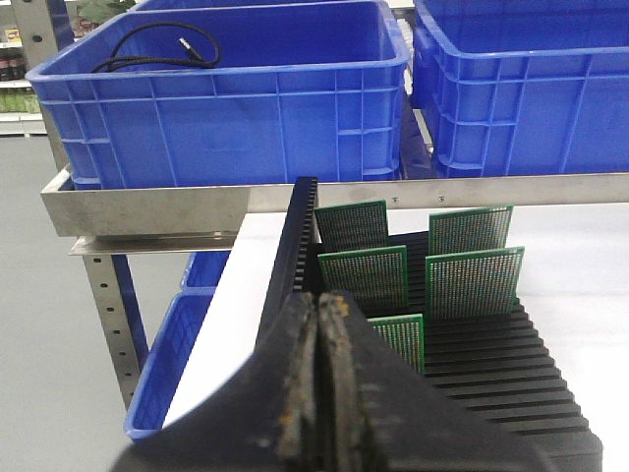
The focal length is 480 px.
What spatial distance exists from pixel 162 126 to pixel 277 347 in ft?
1.670

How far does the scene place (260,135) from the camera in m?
0.562

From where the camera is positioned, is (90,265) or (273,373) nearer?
(273,373)

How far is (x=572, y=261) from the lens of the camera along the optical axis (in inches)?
18.65

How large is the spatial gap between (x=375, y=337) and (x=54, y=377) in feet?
4.979

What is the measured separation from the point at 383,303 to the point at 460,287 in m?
0.063

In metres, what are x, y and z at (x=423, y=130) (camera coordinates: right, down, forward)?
(0.162, -0.126, 0.724)

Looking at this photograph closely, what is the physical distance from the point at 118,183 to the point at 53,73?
146 millimetres

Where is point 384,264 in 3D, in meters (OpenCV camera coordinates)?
(0.048, 0.035, 0.335)

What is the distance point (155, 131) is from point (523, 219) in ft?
1.433

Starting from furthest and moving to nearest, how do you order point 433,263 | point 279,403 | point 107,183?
point 107,183 > point 433,263 > point 279,403

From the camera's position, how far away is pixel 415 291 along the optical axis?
0.387m

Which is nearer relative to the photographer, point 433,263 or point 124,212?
point 433,263

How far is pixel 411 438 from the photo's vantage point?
6.0 cm

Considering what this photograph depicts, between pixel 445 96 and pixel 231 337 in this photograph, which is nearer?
pixel 231 337

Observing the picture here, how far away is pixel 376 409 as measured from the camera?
6.8 cm

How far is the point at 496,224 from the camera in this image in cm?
37.2

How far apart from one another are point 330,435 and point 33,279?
6.627 ft

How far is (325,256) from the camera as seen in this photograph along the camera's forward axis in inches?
12.84

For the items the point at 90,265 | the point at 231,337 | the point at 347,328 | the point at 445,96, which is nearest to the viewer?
the point at 347,328

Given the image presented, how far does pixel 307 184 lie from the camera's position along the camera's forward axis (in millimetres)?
437

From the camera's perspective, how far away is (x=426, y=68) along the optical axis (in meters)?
0.668

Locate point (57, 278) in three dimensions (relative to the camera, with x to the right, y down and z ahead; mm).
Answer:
(-959, 240, 1808)
